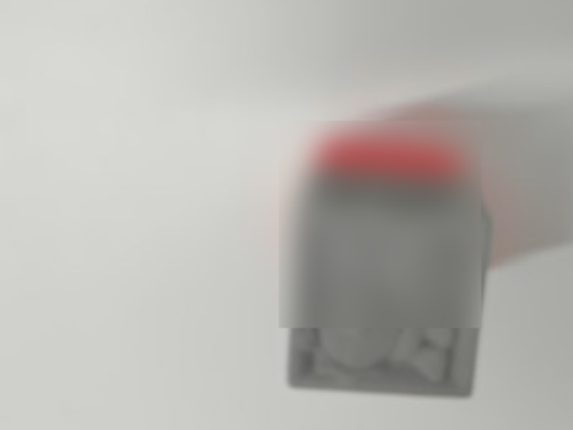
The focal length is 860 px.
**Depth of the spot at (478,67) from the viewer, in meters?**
Around 0.316 m.

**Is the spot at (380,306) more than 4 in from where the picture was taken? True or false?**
True

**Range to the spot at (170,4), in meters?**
I'd estimate 0.324 m.

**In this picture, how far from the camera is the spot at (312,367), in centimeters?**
Its depth is about 24.0 cm.

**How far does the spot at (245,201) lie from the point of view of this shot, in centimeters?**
34.0 cm or so.

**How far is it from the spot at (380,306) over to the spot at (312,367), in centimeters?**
Around 2.6 cm, point to point.

